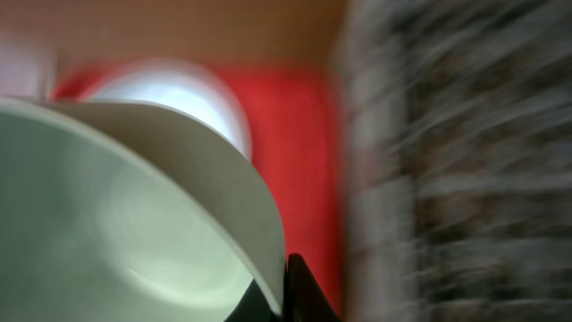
<question>How much farther from the camera is the spot at column 530, row 264 than the spot at column 264, row 284?
a: 7.9 cm
b: 5.0 cm
c: 19.7 cm
d: 12.5 cm</question>
<answer>c</answer>
<question>is the spot at column 99, row 213 behind the spot at column 200, row 107 depth-wise
a: Yes
b: No</question>
<answer>b</answer>
<question>Using depth, how far is the spot at column 264, row 284 from the spot at column 99, row 213?
a: 9.1 cm
b: 14.2 cm</question>
<answer>a</answer>
<question>What depth would a depth sensor at the camera report for the spot at column 202, row 274?
a: 12.5 cm
b: 23.8 cm</question>
<answer>a</answer>
<question>I'd like the distance from the camera to the spot at column 543, row 207.
a: 27.0 cm
b: 17.8 cm</question>
<answer>a</answer>
<question>Calculate the distance from the spot at column 202, row 274 to the spot at column 543, row 207.
a: 31.6 cm
b: 65.2 cm
c: 15.3 cm</question>
<answer>a</answer>
